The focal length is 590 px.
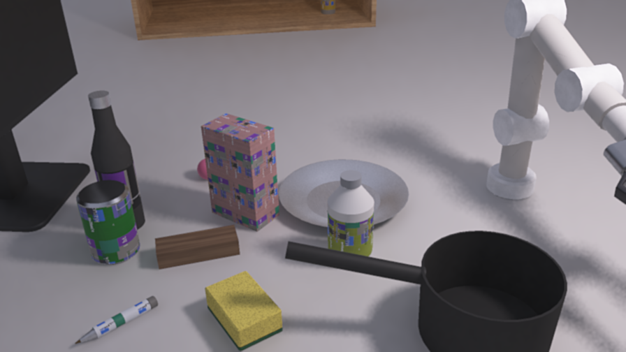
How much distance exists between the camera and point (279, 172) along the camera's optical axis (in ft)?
3.694

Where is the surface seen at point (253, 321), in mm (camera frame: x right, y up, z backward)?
(-74, -180, -735)

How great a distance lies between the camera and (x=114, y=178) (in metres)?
0.914

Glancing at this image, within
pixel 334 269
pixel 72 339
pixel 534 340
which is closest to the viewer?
pixel 534 340

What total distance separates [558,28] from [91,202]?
0.722 m

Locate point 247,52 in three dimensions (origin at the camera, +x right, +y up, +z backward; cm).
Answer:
(-19.1, 36.3, -174.2)

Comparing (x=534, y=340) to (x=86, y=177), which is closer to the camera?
(x=534, y=340)

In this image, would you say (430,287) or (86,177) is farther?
(86,177)

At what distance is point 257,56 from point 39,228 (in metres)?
0.890

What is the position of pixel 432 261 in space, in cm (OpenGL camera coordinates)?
(15.6, -11.2, -77.7)

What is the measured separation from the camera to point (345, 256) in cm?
72.3

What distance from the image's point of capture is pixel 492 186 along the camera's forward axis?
3.400 feet

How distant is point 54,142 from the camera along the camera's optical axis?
125.7 cm

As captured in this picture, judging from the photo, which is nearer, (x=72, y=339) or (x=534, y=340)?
(x=534, y=340)

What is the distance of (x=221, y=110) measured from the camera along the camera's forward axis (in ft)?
4.533

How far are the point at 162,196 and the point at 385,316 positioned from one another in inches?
18.89

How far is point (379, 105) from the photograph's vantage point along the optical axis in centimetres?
138.6

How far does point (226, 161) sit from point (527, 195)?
516 millimetres

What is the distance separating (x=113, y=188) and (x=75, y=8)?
5.288 feet

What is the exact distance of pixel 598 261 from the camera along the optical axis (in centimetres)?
87.8

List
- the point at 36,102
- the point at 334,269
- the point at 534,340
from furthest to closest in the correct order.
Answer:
the point at 36,102
the point at 334,269
the point at 534,340

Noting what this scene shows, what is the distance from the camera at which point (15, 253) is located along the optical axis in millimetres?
928

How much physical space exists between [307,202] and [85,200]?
1.185ft
